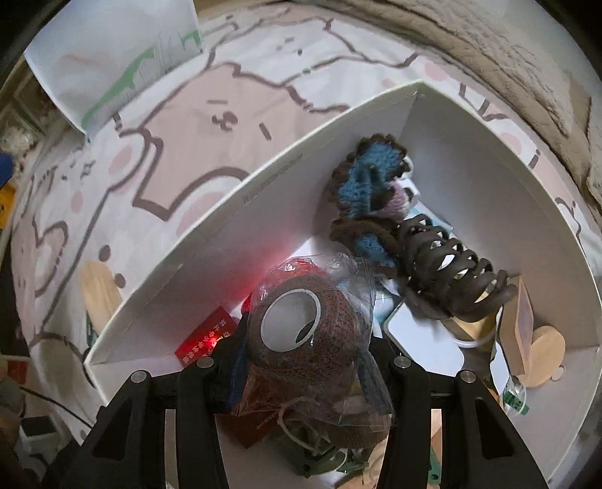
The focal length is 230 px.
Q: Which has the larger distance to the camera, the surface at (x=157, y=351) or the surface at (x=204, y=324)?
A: The surface at (x=204, y=324)
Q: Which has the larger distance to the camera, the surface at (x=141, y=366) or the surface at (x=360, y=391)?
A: The surface at (x=141, y=366)
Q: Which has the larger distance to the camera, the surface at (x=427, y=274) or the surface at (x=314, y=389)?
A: The surface at (x=427, y=274)
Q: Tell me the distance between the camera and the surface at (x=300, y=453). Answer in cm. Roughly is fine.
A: Approx. 13 centimetres
